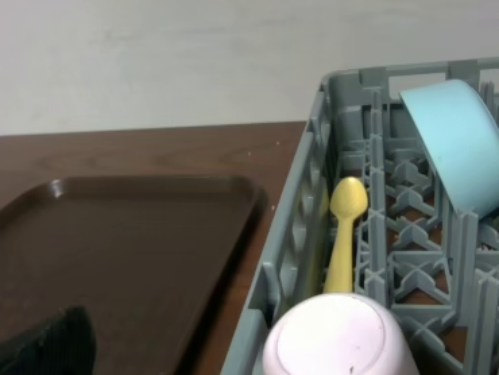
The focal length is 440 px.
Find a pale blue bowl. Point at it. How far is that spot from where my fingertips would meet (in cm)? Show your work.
Where the fingertips would meet: at (299, 342), depth ≈ 9.5 cm
Pale blue bowl: at (459, 131), depth ≈ 29.5 cm
Ahead = object depth - fingertip depth = 29.5 - 9.5 = 20.0 cm
Right of the fingertips ≈ 10.7 cm
Down from the fingertips ≈ -6.9 cm
Total distance = √(ahead² + right² + down²) = √(20.0² + 10.7² + (-6.9)²) = 23.7 cm
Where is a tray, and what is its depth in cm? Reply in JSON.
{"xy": [113, 244], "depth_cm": 42.5}
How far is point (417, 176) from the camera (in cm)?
43.5
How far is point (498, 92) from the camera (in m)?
0.49
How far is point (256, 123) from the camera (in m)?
0.65
